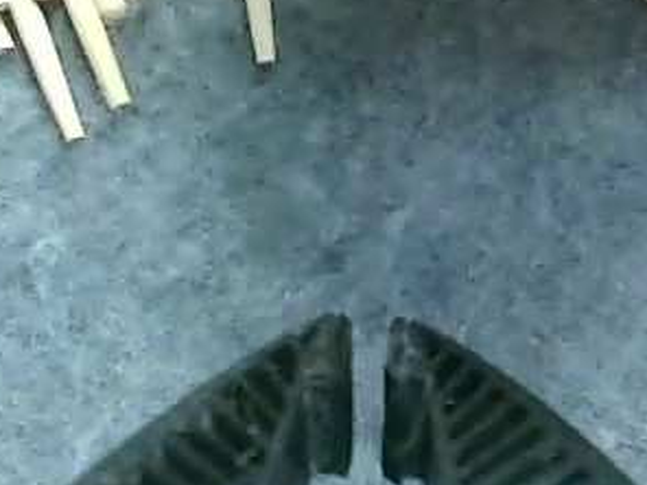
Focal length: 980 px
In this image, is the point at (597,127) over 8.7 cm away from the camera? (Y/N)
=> Y
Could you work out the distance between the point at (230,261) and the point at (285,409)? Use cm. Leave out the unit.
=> 9.1
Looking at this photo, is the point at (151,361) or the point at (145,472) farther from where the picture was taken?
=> point at (151,361)
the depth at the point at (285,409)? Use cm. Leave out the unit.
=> 11.3
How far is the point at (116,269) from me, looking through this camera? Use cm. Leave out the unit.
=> 20.1
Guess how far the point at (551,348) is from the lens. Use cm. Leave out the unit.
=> 20.2
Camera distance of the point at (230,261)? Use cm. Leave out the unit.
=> 20.2
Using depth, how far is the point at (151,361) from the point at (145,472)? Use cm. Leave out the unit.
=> 10.1
